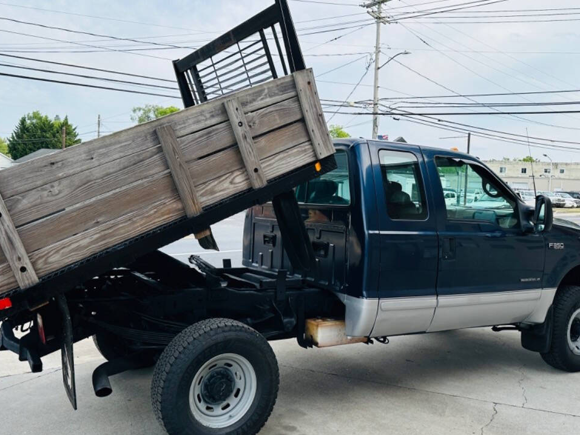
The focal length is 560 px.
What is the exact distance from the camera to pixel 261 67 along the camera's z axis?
3.85 metres

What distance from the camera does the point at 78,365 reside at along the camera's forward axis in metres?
5.30

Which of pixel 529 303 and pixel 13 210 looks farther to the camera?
pixel 529 303

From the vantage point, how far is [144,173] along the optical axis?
3.20m

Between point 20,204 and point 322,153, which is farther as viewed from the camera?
point 322,153

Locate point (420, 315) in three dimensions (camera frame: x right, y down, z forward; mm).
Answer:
(1022, 769, 4446)

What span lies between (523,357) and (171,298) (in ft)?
13.2

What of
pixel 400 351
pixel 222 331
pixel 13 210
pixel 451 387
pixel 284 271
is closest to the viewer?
pixel 13 210

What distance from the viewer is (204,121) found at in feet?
11.0

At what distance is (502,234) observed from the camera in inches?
192

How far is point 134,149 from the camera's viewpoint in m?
3.18

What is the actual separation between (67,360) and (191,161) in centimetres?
145

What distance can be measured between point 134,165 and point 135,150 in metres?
0.08

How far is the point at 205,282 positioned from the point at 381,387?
1912mm

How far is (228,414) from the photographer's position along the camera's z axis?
12.0 ft

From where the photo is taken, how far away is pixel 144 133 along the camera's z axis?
3207 mm

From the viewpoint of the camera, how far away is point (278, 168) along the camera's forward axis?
3.56 m

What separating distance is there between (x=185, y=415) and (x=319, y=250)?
172cm

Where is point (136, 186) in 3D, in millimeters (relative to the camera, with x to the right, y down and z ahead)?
(-879, -177, 3185)

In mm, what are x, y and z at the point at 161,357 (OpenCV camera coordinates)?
(-797, 861, 3464)

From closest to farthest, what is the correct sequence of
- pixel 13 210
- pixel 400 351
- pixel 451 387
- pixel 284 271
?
pixel 13 210 → pixel 284 271 → pixel 451 387 → pixel 400 351

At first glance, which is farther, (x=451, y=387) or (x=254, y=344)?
(x=451, y=387)

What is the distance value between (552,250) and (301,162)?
2885 mm
